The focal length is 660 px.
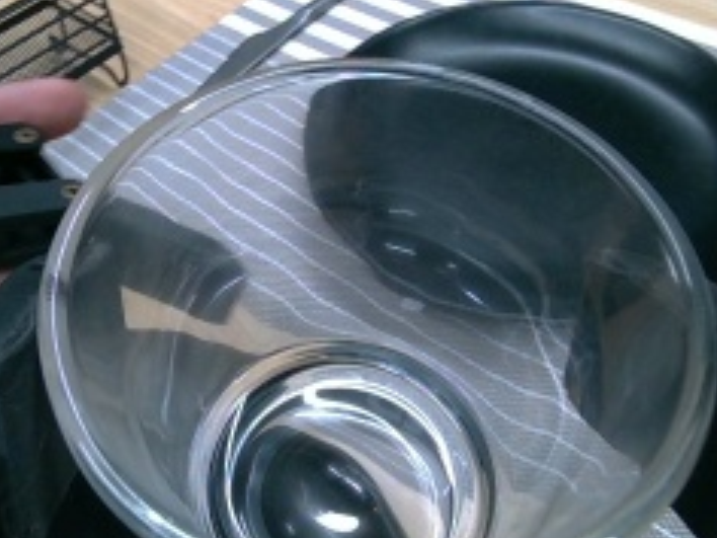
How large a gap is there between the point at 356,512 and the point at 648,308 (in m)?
0.060

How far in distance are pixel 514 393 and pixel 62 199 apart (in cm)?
11.3

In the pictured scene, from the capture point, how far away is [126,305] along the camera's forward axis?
0.299 feet

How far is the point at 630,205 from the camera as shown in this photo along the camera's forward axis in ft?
0.301

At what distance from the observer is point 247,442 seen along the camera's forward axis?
0.127 m

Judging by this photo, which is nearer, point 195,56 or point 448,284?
point 448,284

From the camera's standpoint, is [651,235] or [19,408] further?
[651,235]

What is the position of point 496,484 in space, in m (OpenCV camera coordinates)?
(0.023, 0.037, 0.115)

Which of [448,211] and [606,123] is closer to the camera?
[448,211]

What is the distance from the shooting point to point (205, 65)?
0.393 metres

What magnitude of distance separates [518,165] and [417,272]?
1.22 inches

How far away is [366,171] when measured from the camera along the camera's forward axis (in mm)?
116

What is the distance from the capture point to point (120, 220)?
8.9 cm

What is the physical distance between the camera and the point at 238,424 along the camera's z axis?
0.128m

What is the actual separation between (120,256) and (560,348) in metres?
0.068

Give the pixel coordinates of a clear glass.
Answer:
(378,341)

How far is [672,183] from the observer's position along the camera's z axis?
1.026ft

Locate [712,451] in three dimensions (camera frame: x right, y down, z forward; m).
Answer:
(0.041, 0.021, 0.082)
